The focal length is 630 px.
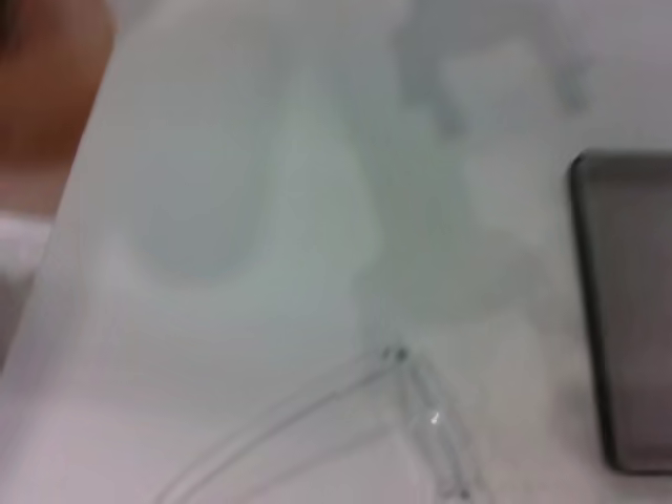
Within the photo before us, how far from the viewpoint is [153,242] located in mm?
338

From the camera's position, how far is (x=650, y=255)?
0.341 m

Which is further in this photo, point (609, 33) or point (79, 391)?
point (609, 33)

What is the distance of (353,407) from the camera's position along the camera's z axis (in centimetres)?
31.2

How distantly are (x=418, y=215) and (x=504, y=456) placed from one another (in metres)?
0.130

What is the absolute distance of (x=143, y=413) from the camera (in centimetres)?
30.8

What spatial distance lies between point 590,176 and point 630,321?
0.083 metres

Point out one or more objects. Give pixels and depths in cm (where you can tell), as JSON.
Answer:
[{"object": "case", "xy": [627, 316], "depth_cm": 32.9}, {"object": "clear glasses", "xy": [420, 421]}]

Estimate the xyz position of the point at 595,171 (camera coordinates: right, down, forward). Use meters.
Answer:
(0.141, -0.046, 0.357)

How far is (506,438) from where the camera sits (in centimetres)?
31.1

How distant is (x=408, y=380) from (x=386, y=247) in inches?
2.81

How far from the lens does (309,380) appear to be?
1.034 ft

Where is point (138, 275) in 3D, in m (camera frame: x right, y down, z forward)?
(-0.106, 0.011, 0.331)

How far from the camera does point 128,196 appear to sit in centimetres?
34.7

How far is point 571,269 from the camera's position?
1.119 ft

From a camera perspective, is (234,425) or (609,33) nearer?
(234,425)

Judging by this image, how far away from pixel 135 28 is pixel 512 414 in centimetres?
31.0
